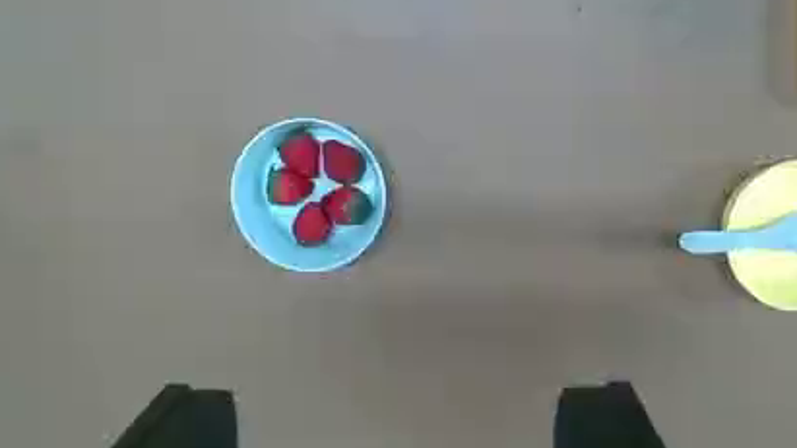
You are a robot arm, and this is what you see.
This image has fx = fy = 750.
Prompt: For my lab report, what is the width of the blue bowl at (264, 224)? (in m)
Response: About 0.119 meters, judging by the image.

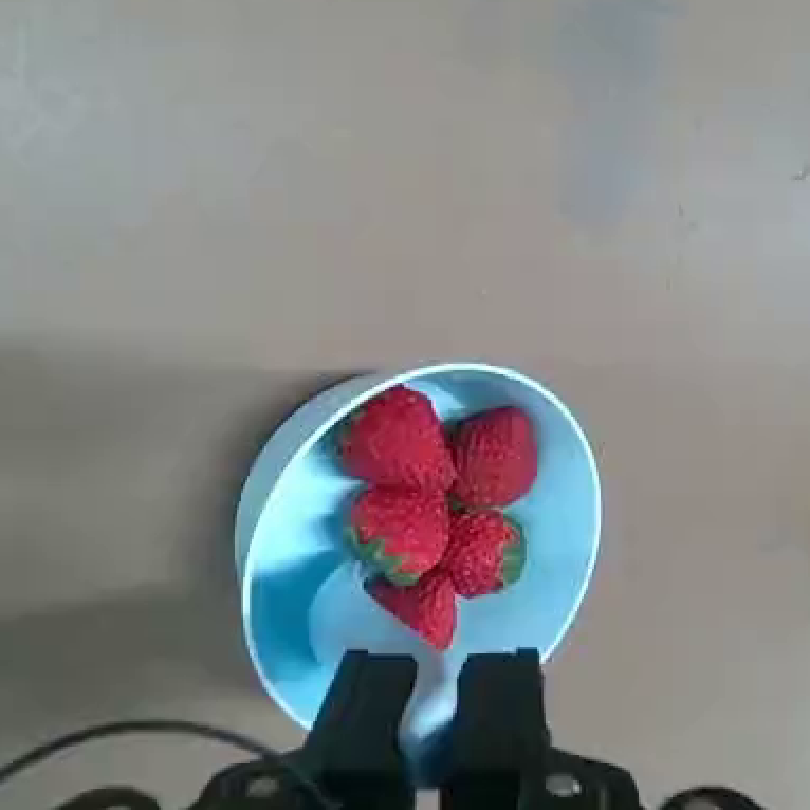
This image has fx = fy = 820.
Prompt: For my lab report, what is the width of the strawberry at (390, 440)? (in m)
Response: About 0.030 meters, judging by the image.

